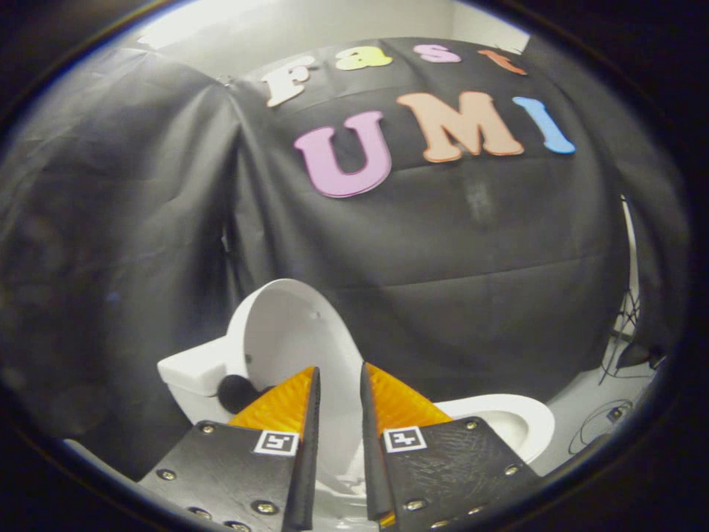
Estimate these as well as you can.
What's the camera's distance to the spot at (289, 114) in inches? About 30.1 in.
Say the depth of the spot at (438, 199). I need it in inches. About 25.8 in.
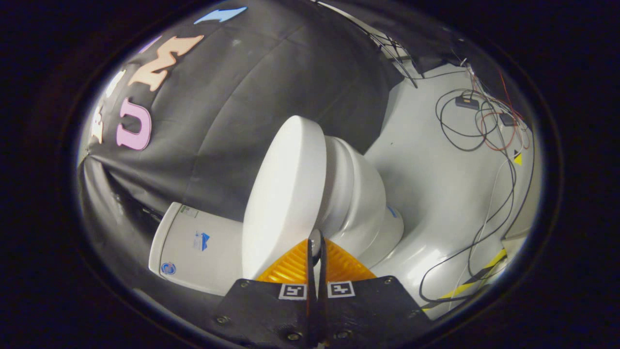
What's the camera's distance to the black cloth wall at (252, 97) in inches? About 19.2 in.
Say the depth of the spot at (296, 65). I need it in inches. About 17.5 in.
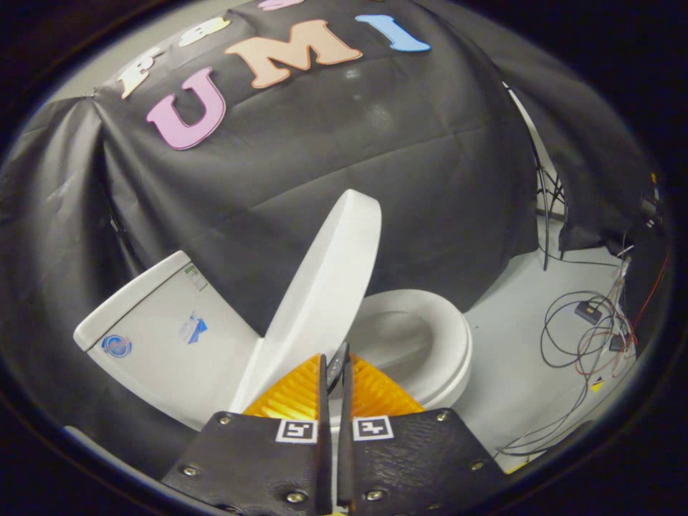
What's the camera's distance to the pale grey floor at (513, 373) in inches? About 16.5 in.
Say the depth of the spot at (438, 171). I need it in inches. About 23.8 in.
